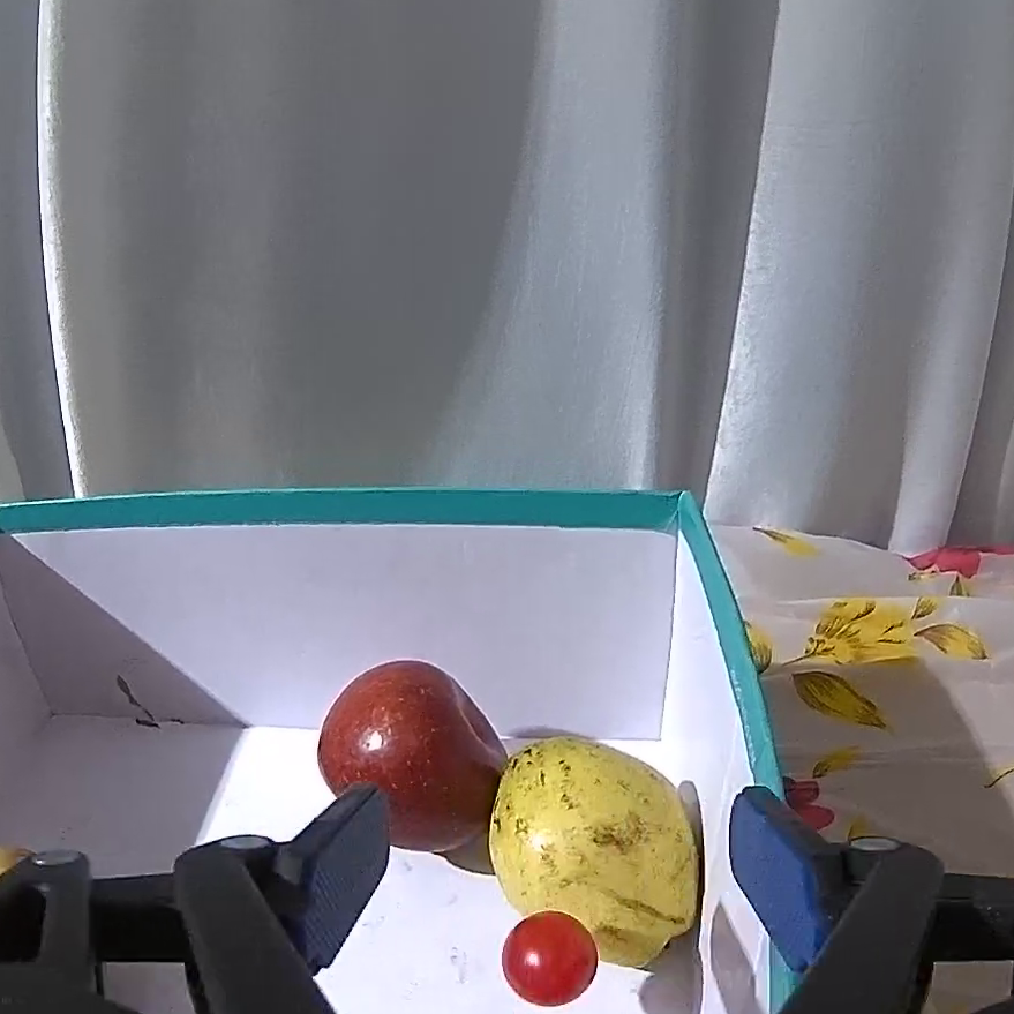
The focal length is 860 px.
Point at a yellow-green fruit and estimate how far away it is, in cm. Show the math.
Pixel: (592, 839)
Edges: (499, 787), (697, 905)
Apparent size = sqrt((697 - 499)^2 + (905 - 787)^2) = 230 px
Real size ≈ 6.8 cm
Distance = focal length * real size / apparent size = 860 * 6.8 / 230 = 25.4 cm
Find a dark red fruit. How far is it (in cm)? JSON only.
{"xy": [400, 729], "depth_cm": 25.9}
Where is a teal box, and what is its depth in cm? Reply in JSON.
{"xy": [112, 677], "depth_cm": 34.0}
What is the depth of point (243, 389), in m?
0.40
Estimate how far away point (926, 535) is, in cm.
48.0
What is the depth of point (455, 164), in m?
0.36
